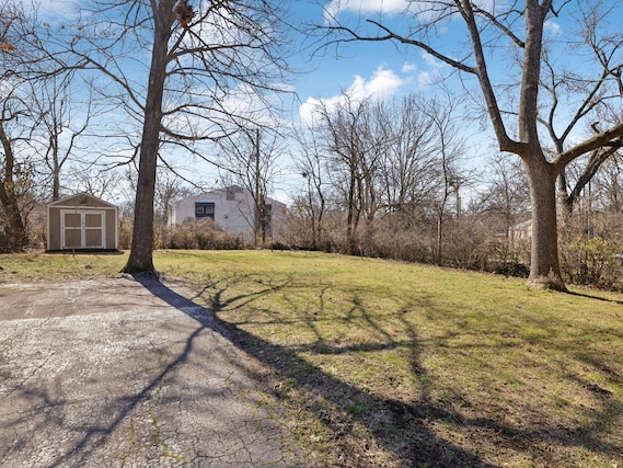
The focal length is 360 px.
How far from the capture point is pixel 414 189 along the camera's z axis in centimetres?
2245

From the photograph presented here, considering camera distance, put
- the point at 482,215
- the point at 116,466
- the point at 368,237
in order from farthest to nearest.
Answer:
the point at 368,237 > the point at 482,215 > the point at 116,466

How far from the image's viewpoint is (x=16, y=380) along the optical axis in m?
2.91

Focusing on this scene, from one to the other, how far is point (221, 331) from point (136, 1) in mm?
7752

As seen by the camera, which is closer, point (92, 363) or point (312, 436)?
point (312, 436)

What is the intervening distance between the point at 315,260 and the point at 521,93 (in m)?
8.89

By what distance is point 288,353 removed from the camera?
3686 mm

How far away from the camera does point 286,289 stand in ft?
23.4

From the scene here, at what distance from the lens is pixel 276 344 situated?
3.97m

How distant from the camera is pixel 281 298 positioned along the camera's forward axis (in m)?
6.28

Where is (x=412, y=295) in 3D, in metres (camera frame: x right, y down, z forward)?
(1.83, 1.12, 6.67)

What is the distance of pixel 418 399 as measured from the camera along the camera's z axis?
8.78 ft

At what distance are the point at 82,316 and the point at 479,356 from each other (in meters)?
4.91

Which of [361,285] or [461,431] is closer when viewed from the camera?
[461,431]

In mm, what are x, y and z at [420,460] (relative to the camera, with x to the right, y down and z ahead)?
(599, 1245, 2010)

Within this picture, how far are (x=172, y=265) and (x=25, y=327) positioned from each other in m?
6.69

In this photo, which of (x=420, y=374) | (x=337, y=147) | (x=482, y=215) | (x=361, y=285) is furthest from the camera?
(x=337, y=147)

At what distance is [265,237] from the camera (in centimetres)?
2378

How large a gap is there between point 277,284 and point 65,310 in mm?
3904

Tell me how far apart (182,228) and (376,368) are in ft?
63.3

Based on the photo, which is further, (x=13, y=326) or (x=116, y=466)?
(x=13, y=326)

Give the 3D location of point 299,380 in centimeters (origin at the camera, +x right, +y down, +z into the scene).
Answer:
(-10, 124, 305)

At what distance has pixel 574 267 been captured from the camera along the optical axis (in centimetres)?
874
